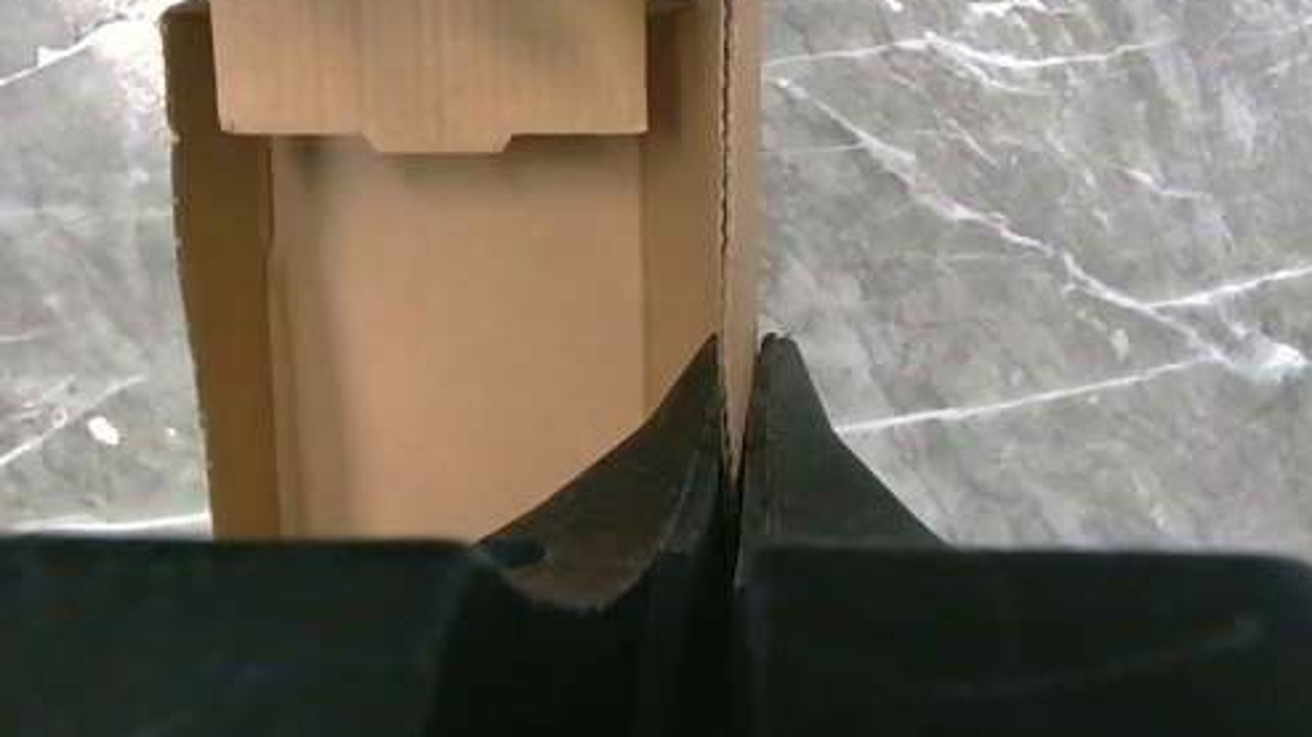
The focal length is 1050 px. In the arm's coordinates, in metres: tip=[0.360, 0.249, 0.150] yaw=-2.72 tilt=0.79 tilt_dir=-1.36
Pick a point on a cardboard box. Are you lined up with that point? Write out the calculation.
Cardboard box: pixel (467, 171)
Going straight down, the gripper lands at: (677, 258)
Gap right in the picture ≈ -0.050 m
Gap up in the picture ≈ 0.020 m
Picture right, in the arm's axes = (cos(yaw), sin(yaw)) = (cos(-2.72), sin(-2.72)) = (-0.912, -0.409)
Picture up, in the arm's axes = (-sin(yaw), cos(yaw)) = (0.409, -0.912)
Move = gap right × picture right + gap up × picture up = -0.050 × (-0.912, -0.409) + 0.020 × (0.409, -0.912) = (0.054, 0.002) m
New position = tip + move = (0.360, 0.249) + (0.054, 0.002) = (0.414, 0.251) m
Length of the move = √(0.054² + 0.002²) = 0.054 m
Lined up (within 0.02 m)? 0.054 ≥ 0.02, so no
